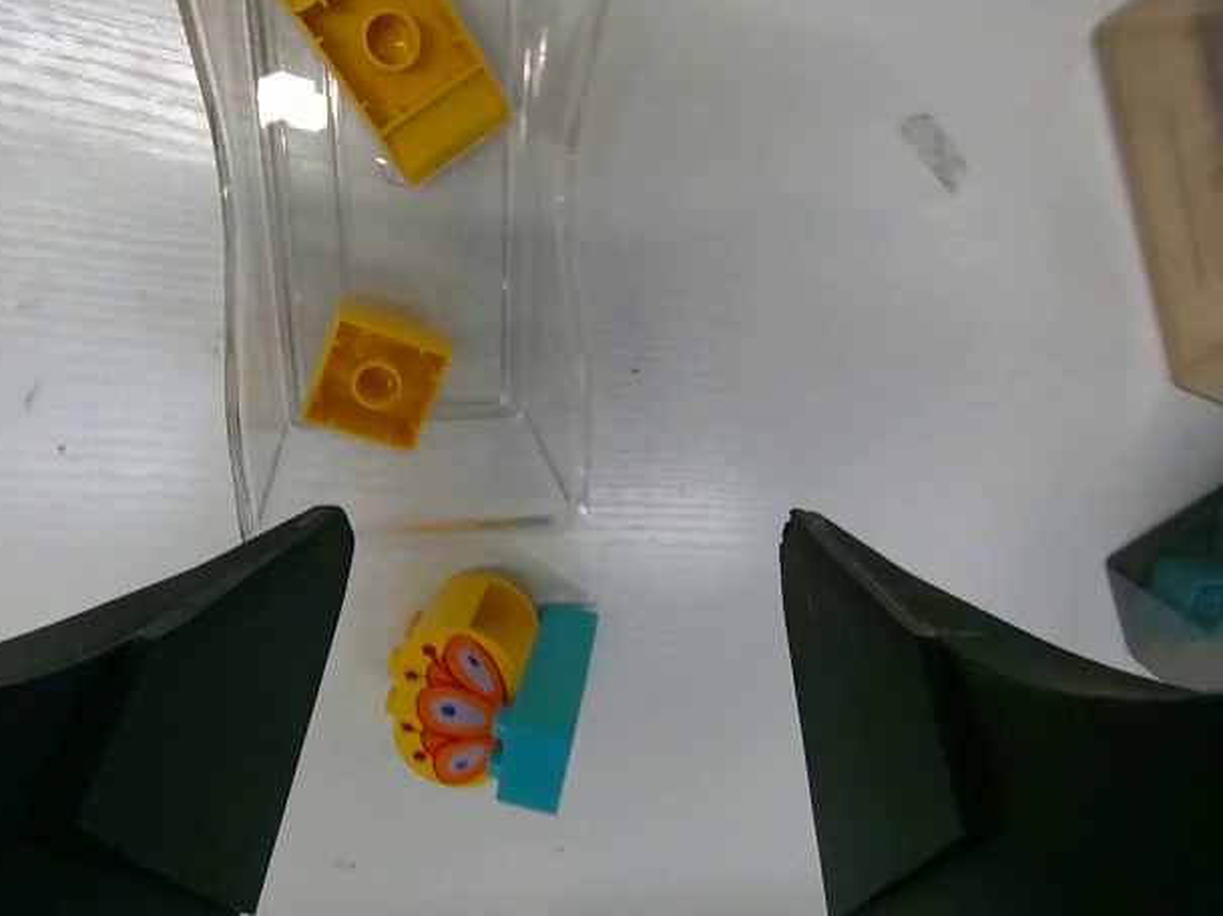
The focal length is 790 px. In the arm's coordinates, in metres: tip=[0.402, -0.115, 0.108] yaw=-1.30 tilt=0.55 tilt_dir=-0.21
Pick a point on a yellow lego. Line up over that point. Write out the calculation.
Yellow lego: pixel (372, 11)
Where the gripper would land: (471, 368)
Gap right in the image ≈ -0.022 m
Gap up in the image ≈ 0.094 m
Image right, in the arm's axes = (cos(yaw), sin(yaw)) = (cos(-1.30), sin(-1.30)) = (0.267, -0.964)
Image up, in the arm's axes = (-sin(yaw), cos(yaw)) = (0.964, 0.267)
Move = gap right × image right + gap up × image up = -0.022 × (0.267, -0.964) + 0.094 × (0.964, 0.267) = (0.085, 0.046) m
Goal = tip + move = (0.402, -0.115) + (0.085, 0.046) = (0.487, -0.069) m
Distance to move = √(0.085² + 0.046²) = 0.097 m
Lined up to begin with (within 0.02 m)? 0.097 ≥ 0.02, so no
